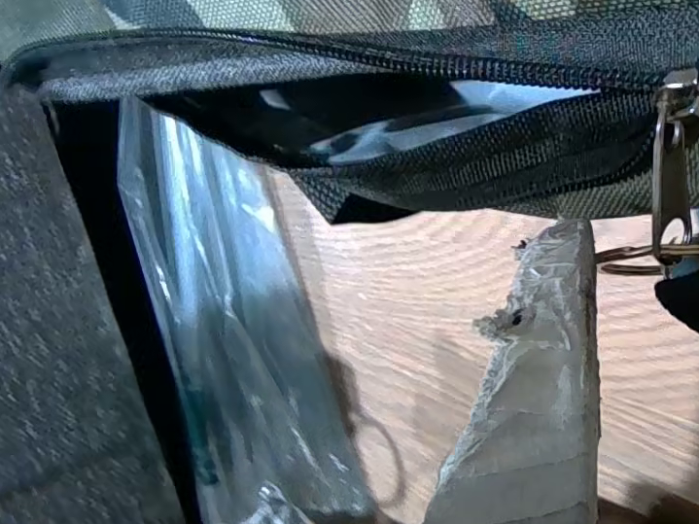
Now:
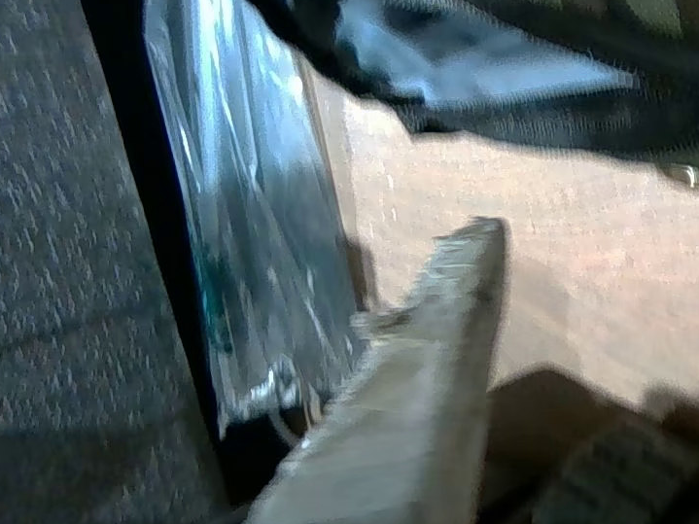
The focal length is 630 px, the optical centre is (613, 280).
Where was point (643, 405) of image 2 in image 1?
[628, 500]
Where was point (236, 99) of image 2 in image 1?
[209, 232]
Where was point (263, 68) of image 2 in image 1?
[234, 200]
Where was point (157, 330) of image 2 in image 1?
[142, 467]
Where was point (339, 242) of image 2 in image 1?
[320, 359]
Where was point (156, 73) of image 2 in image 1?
[130, 215]
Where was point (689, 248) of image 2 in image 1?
[647, 341]
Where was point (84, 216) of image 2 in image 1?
[64, 362]
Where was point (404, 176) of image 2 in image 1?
[374, 289]
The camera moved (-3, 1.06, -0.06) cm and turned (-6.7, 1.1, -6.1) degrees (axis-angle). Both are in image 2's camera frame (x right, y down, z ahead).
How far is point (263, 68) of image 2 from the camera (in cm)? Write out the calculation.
Match in image 1: (234, 200)
Lens distortion: small
Without the rotation = (234, 200) rotated by (6.7, -1.1, 6.1) degrees = (222, 80)
Parallax in x = 222 - 263 = -41 px
Pixels from centre = 222 - 613 = -391 px
Depth = (focal length * move right - pixels from centre * move ahead) / parallax = (630 * (-3) - (-391) * (-0.06)) / (-41) = (-1890 - 23.46) / (-41) = -1913.46 / (-41) = 46.7 cm
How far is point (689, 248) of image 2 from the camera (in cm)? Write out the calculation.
Match in image 1: (647, 341)
Lens distortion: small
Without the rotation = (647, 341) rotated by (6.7, -1.1, 6.1) degrees = (632, 270)
Parallax in x = 632 - 689 = -57 px
Pixels from centre = 632 - 613 = 19 px
Depth = (focal length * move right - pixels from centre * move ahead) / parallax = (630 * (-3) - 19 * (-0.06)) / (-57) = (-1890 - (-1.14)) / (-57) = -1888.86 / (-57) = 33.1 cm
